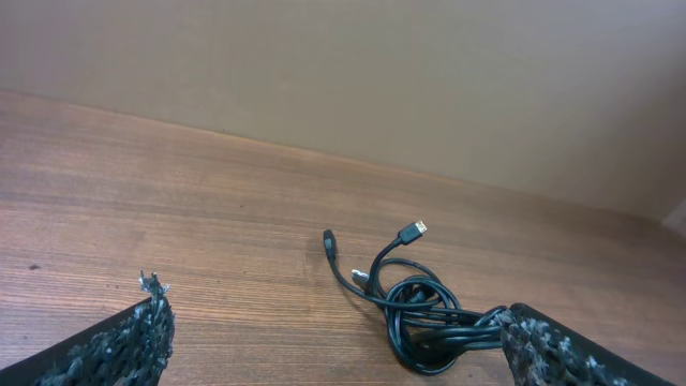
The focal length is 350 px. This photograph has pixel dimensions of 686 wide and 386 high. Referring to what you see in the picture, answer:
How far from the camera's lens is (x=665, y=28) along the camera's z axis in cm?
61.1

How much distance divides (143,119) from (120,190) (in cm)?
20.8

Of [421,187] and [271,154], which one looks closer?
[271,154]

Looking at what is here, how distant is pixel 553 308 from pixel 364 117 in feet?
1.321

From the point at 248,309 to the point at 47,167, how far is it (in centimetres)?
28.9

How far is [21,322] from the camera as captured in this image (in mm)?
237

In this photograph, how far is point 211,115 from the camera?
0.572 metres

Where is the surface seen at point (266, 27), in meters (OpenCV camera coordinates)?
(-0.115, -0.248, 0.515)

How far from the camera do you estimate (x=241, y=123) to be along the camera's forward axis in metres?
0.588

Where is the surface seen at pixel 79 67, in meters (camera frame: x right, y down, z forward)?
(-0.388, -0.187, 0.505)

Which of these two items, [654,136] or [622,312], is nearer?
[622,312]

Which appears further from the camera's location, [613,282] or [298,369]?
[613,282]

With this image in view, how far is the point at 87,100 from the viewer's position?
530mm

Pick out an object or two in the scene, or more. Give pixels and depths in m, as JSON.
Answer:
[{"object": "plain beige wall", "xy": [430, 74], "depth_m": 0.591}]

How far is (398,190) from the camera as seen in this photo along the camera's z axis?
0.593 metres

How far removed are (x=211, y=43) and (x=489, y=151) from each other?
538 mm

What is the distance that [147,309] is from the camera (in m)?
0.083

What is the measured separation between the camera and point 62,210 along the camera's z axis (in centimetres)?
33.4
